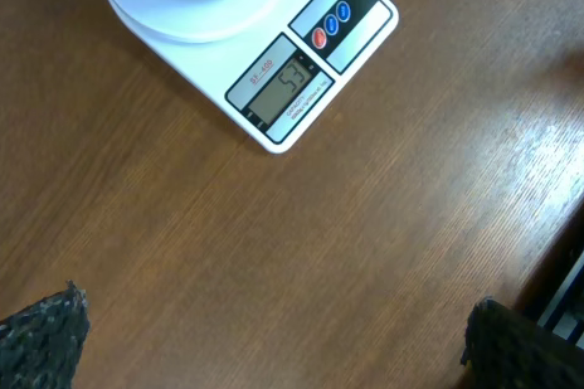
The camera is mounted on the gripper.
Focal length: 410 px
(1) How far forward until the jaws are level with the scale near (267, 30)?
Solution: 25.3 centimeters.
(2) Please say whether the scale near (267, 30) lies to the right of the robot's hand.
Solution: No.
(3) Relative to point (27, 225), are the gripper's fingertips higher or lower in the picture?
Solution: Lower.
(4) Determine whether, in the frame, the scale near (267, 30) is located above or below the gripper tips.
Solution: Above.
